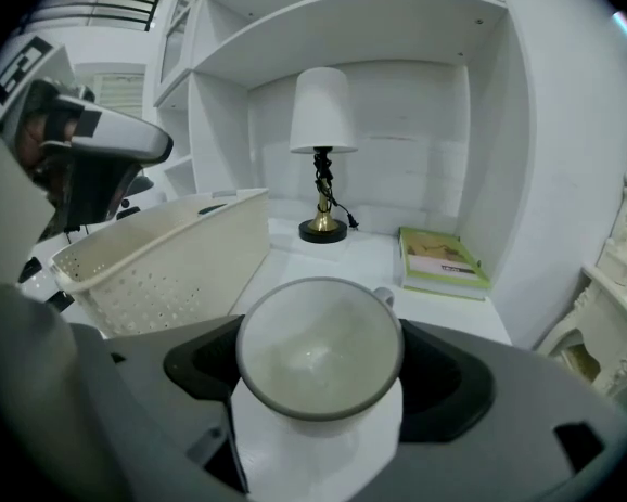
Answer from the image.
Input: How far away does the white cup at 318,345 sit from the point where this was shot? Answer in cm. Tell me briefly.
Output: About 9.8 cm from the camera.
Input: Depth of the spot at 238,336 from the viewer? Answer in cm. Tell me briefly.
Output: Around 8.3 cm.
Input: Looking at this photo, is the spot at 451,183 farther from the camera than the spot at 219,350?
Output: Yep.
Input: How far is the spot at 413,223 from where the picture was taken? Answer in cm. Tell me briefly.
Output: The depth is 41.8 cm.
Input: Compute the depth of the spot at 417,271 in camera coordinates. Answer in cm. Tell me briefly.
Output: I'd estimate 24.9 cm.
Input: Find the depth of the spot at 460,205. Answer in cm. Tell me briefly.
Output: Looks like 34.1 cm.
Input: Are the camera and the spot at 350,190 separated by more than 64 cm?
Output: Nope.
